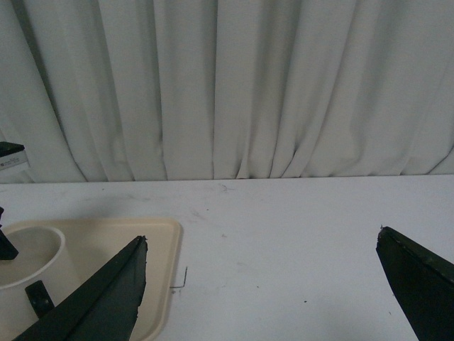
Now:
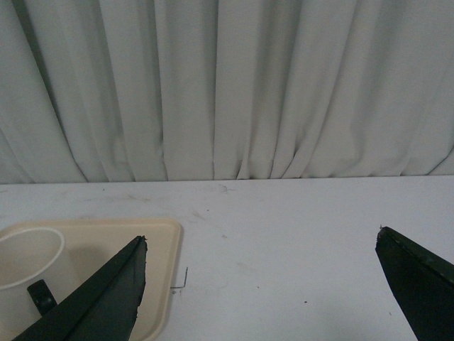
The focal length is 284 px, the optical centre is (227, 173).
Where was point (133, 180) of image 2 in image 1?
[133, 179]
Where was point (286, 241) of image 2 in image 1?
[286, 241]
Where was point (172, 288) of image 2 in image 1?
[171, 288]
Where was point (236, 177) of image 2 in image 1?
[236, 177]
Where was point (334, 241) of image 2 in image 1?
[334, 241]
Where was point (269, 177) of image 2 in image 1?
[268, 176]
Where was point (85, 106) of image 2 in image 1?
[84, 106]
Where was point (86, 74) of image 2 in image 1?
[85, 73]
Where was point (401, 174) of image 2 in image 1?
[401, 173]
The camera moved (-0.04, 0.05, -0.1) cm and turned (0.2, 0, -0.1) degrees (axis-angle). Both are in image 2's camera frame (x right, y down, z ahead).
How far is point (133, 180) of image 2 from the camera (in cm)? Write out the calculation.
Same point in image 1: (133, 179)
Lens distortion: small
Without the rotation = (133, 179) rotated by (-0.2, 0, 0.1) degrees = (133, 180)
Shift in x = 133 - 133 = 0 px, too small to triangulate
Estimated depth ~ 62.1 cm
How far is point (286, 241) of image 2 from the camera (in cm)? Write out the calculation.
Same point in image 1: (286, 241)
Lens distortion: small
Without the rotation = (286, 241) rotated by (-0.2, 0, 0.1) degrees = (286, 242)
Shift in y = 242 - 241 = 1 px, too small to triangulate
Estimated depth ~ 46.1 cm
